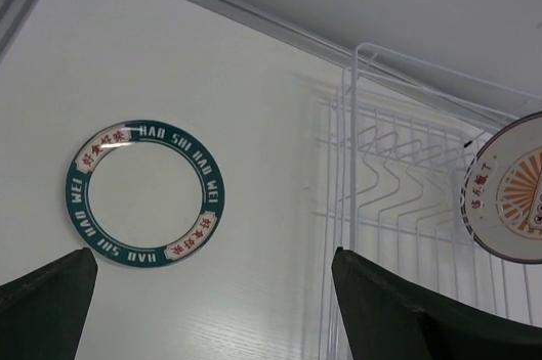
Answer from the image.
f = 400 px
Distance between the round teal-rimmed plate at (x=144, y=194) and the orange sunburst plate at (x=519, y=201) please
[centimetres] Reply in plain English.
Just about 47.1 centimetres.
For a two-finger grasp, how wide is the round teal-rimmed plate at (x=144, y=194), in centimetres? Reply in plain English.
Just about 18.2 centimetres.
